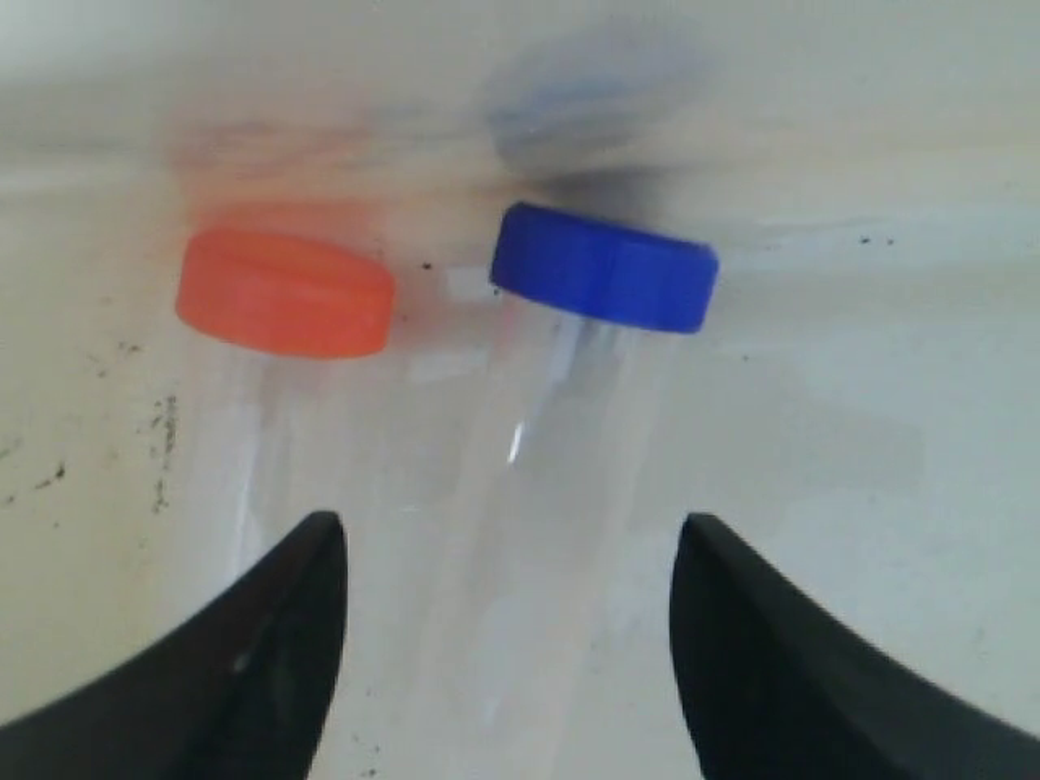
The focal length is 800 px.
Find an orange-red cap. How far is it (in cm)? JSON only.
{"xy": [257, 291], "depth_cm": 12.1}
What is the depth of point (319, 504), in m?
0.153
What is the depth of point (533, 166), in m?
0.129
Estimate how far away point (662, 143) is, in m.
0.125
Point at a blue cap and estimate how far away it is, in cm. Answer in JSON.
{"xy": [576, 264], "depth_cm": 11.2}
